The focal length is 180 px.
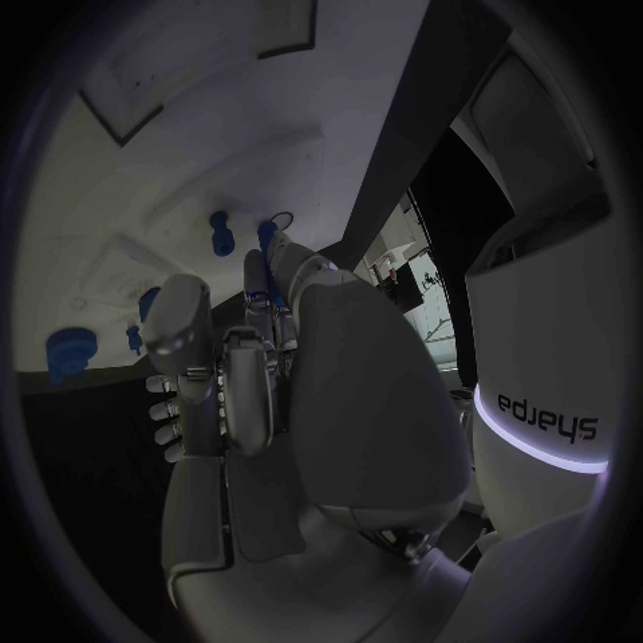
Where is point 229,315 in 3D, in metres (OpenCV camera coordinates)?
(-0.138, -0.007, 0.266)

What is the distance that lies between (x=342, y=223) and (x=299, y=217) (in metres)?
0.075

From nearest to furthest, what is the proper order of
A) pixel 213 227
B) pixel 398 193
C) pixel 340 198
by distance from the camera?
pixel 213 227, pixel 340 198, pixel 398 193

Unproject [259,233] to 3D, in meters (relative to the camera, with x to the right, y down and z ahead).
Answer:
(-0.044, -0.053, 0.126)

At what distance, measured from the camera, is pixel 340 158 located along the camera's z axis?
10.6 centimetres

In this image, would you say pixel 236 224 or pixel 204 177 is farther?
pixel 236 224

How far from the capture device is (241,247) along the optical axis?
137 mm

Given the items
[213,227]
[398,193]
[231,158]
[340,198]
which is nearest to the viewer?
[231,158]

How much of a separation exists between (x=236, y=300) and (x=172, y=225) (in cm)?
16.1

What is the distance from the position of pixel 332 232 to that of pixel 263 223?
10.4cm

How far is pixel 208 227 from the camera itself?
0.319ft

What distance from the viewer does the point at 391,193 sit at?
18.5 cm

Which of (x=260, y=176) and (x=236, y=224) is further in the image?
(x=236, y=224)

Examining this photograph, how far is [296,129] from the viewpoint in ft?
0.237

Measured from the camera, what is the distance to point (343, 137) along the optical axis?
9.0 centimetres

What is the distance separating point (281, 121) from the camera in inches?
2.56

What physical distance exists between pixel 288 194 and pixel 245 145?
47 mm

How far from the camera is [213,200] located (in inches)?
3.25

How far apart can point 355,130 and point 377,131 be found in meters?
0.020

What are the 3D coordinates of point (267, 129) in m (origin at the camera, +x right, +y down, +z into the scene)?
(-0.024, -0.073, 0.065)

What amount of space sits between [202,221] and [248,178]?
3.6cm

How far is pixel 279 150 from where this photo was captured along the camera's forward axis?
7.8 centimetres

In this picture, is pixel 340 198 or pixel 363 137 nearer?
pixel 363 137
